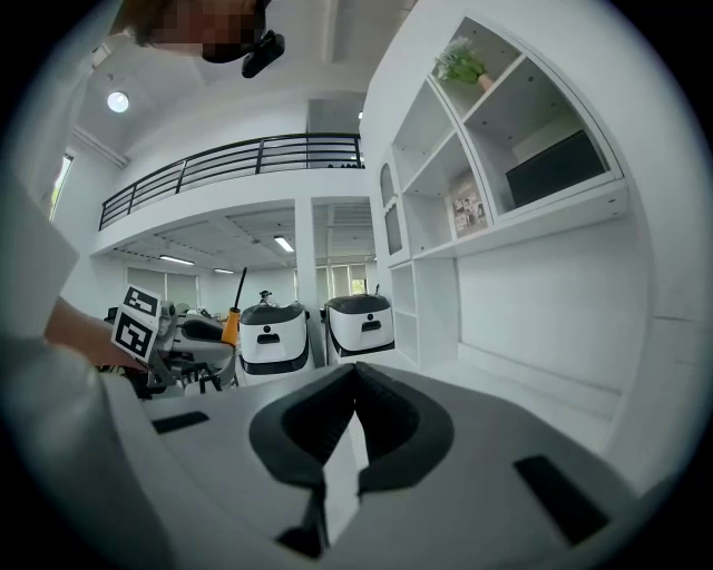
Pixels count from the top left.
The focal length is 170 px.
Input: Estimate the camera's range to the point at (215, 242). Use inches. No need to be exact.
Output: 119in
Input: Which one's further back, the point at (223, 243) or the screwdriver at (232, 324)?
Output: the point at (223, 243)
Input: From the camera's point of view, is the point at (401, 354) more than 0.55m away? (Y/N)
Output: Y
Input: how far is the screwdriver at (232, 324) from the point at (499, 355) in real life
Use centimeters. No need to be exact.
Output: 82cm
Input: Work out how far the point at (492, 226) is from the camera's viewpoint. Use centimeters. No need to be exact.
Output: 31cm
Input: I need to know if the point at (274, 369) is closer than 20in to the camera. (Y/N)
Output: N
